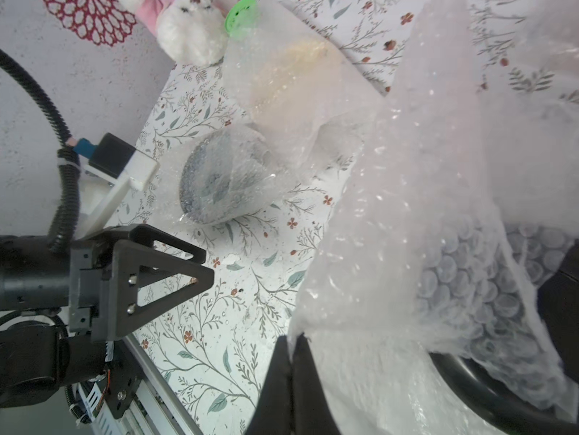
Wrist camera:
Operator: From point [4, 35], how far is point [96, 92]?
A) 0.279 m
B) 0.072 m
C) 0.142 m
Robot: C
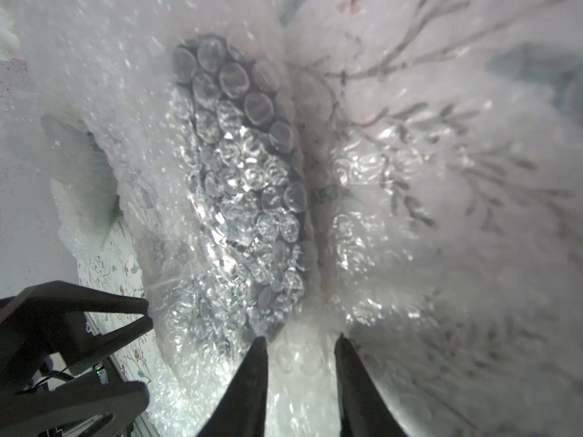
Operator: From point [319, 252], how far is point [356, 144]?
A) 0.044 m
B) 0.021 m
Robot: A
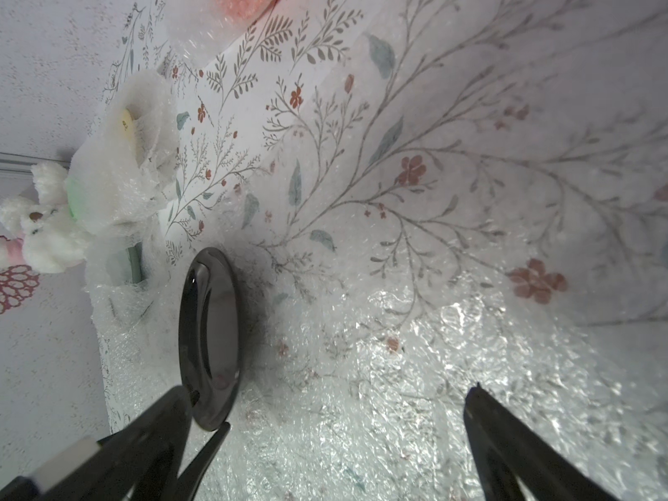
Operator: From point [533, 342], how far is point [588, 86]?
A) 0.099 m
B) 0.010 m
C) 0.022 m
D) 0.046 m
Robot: A
